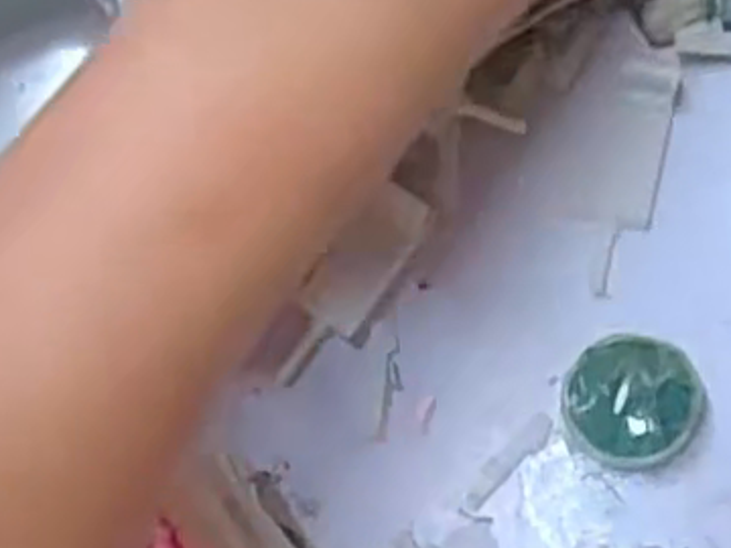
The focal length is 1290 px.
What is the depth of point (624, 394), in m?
0.318
